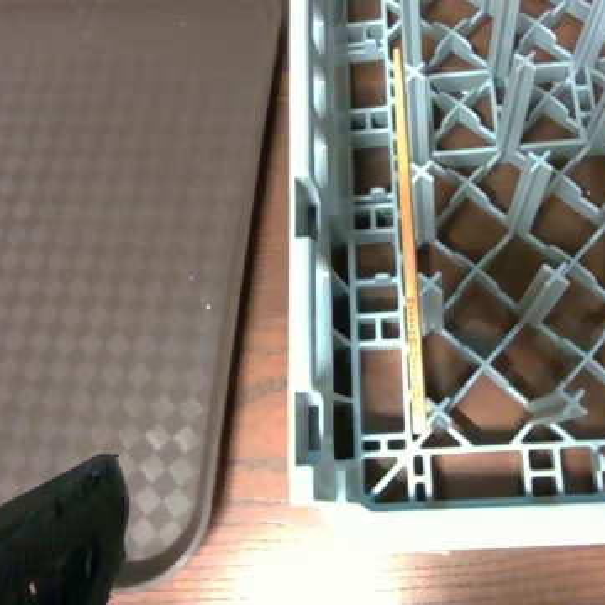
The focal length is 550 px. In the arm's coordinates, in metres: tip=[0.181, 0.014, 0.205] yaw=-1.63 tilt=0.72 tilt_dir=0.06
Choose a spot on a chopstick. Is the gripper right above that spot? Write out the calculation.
Chopstick: at (409, 251)
Spot straight below the gripper: (423, 473)
Offset right in the picture ≈ -0.005 m
Offset up in the picture ≈ 0.121 m
Picture right, in the arm's axes = (cos(yaw), sin(yaw)) = (cos(-1.63), sin(-1.63)) = (-0.059, -0.998)
Picture up, in the arm's axes = (-sin(yaw), cos(yaw)) = (0.998, -0.059)
Move = offset right × picture right + offset up × picture up = -0.005 × (-0.059, -0.998) + 0.121 × (0.998, -0.059) = (0.121, -0.002) m
Target = tip + move = (0.181, 0.014) + (0.121, -0.002) = (0.302, 0.012) m
Distance to move = √(0.121² + (-0.002)²) = 0.121 m
Lined up (within 0.02 m)? 0.121 ≥ 0.02, so no
